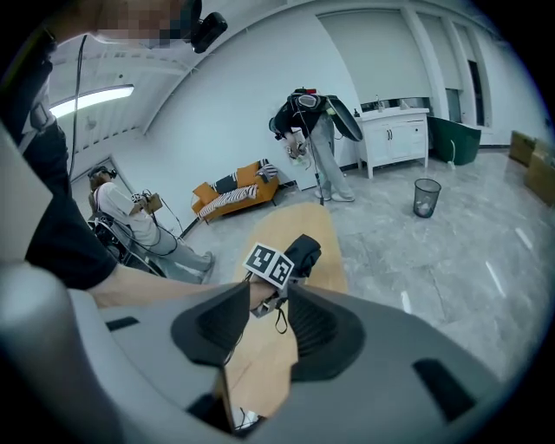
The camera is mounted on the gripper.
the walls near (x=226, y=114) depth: 162.0 cm
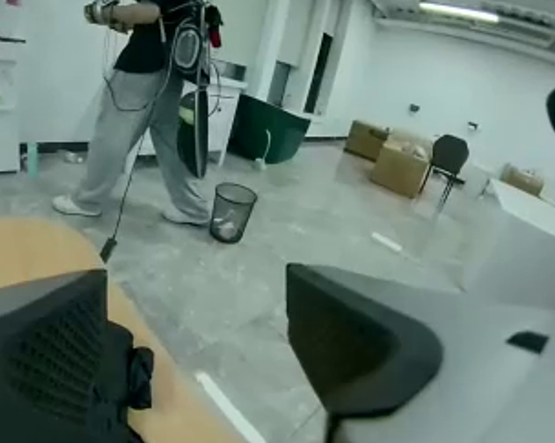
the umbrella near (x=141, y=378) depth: 31.4 cm
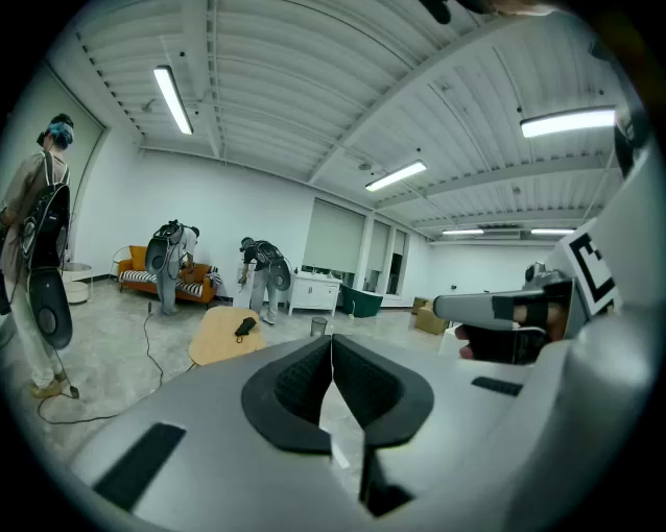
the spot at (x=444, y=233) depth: 380.4 cm
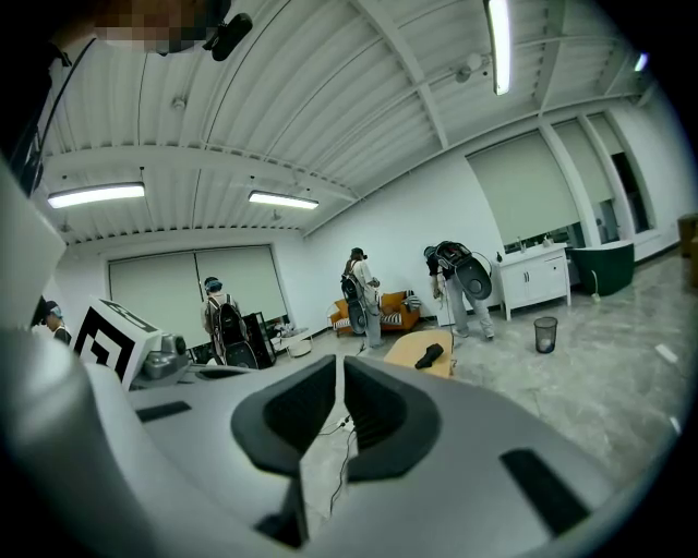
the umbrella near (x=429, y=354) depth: 90.9 cm
